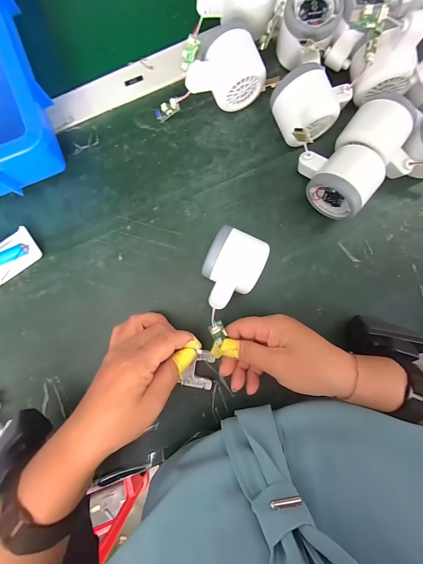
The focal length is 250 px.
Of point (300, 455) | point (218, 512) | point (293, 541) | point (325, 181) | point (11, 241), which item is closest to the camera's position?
point (293, 541)

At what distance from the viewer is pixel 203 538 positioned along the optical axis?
0.181 meters

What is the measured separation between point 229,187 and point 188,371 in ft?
0.724

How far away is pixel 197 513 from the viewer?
0.195 m

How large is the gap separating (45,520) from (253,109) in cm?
44.5

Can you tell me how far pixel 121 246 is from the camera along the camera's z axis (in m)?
0.303

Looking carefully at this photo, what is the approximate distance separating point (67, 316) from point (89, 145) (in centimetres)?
20.8

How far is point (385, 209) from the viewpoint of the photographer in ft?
0.975

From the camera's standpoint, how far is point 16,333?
0.974ft

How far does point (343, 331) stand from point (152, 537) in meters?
0.258

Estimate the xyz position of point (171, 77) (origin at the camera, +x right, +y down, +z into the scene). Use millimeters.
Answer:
(-49, -250, 309)

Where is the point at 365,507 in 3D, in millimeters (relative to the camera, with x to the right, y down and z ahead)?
(108, 157, 176)

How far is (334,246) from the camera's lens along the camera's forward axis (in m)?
0.297

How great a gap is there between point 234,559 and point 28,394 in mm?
268

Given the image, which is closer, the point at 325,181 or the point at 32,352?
the point at 325,181

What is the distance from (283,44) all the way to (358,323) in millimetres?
323

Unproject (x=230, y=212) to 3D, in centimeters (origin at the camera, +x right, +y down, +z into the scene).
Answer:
(2.3, -8.2, 30.2)

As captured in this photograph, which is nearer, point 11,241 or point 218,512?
point 218,512

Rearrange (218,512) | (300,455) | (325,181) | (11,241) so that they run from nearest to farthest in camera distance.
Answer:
(218,512) < (300,455) < (325,181) < (11,241)

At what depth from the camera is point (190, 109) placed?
0.309m

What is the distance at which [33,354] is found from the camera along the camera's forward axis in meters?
0.297

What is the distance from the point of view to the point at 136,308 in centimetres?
29.7
